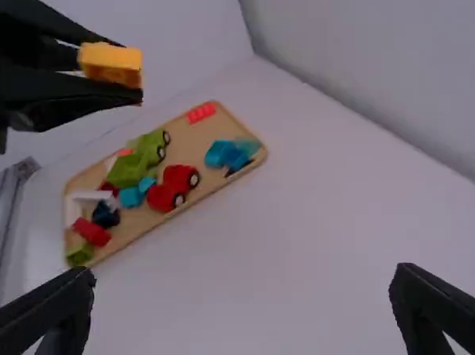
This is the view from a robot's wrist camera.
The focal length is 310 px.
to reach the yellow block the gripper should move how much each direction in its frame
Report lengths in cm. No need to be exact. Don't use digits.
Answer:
Left eight centimetres, up five centimetres, forward eleven centimetres
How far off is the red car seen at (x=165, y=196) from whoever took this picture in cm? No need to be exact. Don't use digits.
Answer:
Fifty centimetres
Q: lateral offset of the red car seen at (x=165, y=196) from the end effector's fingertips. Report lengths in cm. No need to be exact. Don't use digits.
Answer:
Left thirteen centimetres
